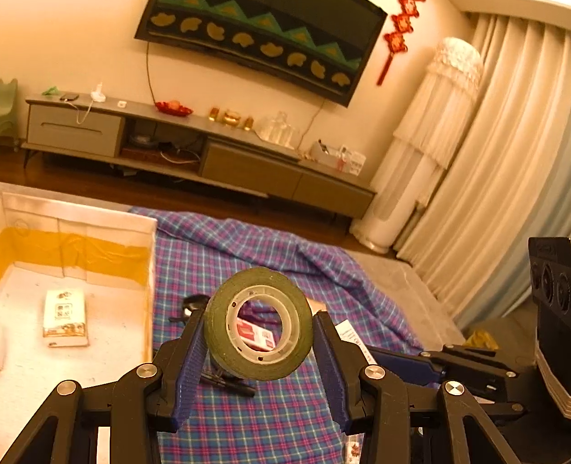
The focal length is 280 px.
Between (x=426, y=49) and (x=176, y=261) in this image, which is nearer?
(x=176, y=261)

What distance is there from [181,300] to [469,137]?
210.6 cm

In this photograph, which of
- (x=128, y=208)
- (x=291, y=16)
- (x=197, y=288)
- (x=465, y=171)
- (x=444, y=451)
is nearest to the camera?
(x=444, y=451)

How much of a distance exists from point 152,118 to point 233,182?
1.888 feet

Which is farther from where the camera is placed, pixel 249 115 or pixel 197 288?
pixel 249 115

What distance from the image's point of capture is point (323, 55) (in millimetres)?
1483

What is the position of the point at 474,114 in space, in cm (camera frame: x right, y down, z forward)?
(143.8, -88.6, 161.7)

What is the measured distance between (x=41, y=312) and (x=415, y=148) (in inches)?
79.34

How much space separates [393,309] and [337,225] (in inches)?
62.62

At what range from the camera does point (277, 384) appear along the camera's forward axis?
31.7 cm

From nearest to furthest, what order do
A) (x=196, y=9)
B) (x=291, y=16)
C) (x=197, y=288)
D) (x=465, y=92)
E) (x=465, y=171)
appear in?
(x=197, y=288) → (x=196, y=9) → (x=291, y=16) → (x=465, y=92) → (x=465, y=171)

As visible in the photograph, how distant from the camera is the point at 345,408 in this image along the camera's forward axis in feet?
0.225

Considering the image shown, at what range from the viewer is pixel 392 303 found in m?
0.575

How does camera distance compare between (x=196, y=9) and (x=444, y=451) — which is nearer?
(x=444, y=451)

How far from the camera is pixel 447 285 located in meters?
1.658

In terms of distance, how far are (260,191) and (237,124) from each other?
1.549 ft

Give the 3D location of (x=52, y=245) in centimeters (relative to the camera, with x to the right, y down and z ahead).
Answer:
(-29.1, 1.4, 26.1)

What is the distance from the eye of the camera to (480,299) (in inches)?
56.57

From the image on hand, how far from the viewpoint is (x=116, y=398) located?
5.7cm

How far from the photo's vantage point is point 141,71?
4.276 feet

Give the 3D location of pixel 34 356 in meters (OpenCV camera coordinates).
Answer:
(-0.267, 0.133, 0.186)

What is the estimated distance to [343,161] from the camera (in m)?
1.889

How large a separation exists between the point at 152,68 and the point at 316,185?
48.70 inches
